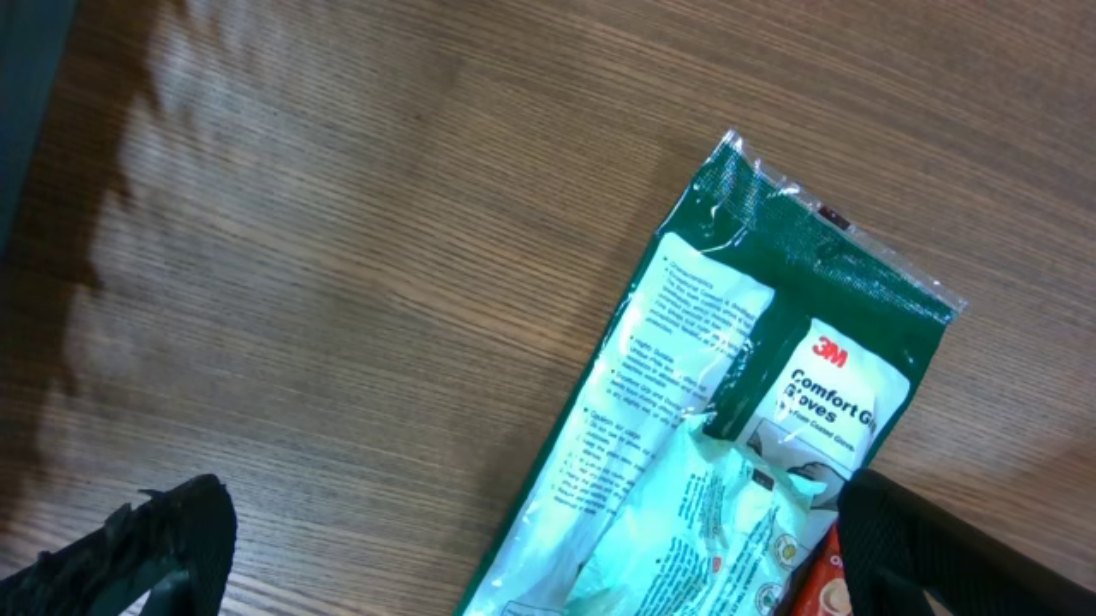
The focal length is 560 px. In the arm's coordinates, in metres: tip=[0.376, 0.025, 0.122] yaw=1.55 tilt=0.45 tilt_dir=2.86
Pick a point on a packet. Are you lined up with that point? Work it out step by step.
Packet: at (762, 276)
Going straight down, the gripper lands at: (506, 383)
Error right in the image ~ 0.104 m
Error up in the image ~ 0.045 m
Image right, in the arm's axes = (cos(yaw), sin(yaw)) = (cos(1.55), sin(1.55)) = (0.021, 1.000)
Image up, in the arm's axes = (-sin(yaw), cos(yaw)) = (-1.000, 0.021)
Move = error right * image right + error up * image up = 0.104 * (0.021, 1.000) + 0.045 * (-1.000, 0.021) = (-0.043, 0.105) m
Goal = tip + move = (0.376, 0.025) + (-0.043, 0.105) = (0.333, 0.130) m
Length of the move = sqrt((-0.043)**2 + 0.105**2) = 0.113 m
Lined up (within 0.02 m)? 0.113 >= 0.02, so no
